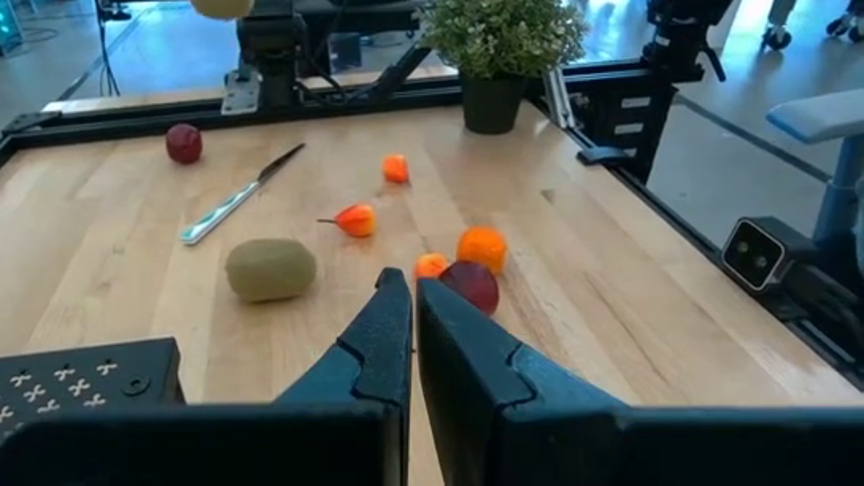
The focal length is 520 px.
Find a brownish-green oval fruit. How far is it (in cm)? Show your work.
Position in the image: (269, 264)
Opposite edges: (228, 274), (315, 263)
Size in the image = sqrt((315 - 228)**2 + (274 - 263)**2) = 88 px
Actual size ~ 6.7 cm
Depth = focal length * actual size / size in the image = 520 * 6.7 / 88 = 39.6 cm
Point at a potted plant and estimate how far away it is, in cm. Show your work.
Position in the image: (505, 26)
Opposite edges: (446, 61), (565, 1)
Size in the image = sqrt((565 - 446)**2 + (61 - 1)**2) = 133 px
Actual size ~ 13.8 cm
Depth = focal length * actual size / size in the image = 520 * 13.8 / 133 = 54.0 cm
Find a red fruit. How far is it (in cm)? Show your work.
Position in the image: (467, 277)
Opposite edges: (452, 265), (497, 299)
Size in the image = sqrt((497 - 452)**2 + (299 - 265)**2) = 56 px
Actual size ~ 4.0 cm
Depth = focal length * actual size / size in the image = 520 * 4.0 / 56 = 37.1 cm
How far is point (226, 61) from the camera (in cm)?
350.2
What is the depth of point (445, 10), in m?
0.572
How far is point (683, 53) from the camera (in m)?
0.754
